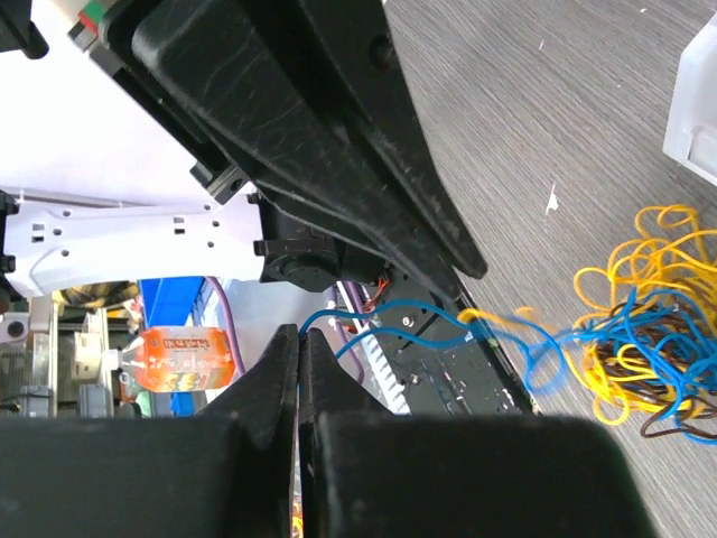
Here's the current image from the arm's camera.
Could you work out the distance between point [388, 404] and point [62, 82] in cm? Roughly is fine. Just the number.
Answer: 52
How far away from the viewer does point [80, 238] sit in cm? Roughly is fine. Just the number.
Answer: 35
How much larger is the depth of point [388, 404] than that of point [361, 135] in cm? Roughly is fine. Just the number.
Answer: 35
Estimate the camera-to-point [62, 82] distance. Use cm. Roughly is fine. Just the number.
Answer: 54
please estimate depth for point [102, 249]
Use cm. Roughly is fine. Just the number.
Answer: 35
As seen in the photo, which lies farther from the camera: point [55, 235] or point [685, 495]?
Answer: point [55, 235]
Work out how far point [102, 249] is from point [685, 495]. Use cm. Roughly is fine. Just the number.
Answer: 41
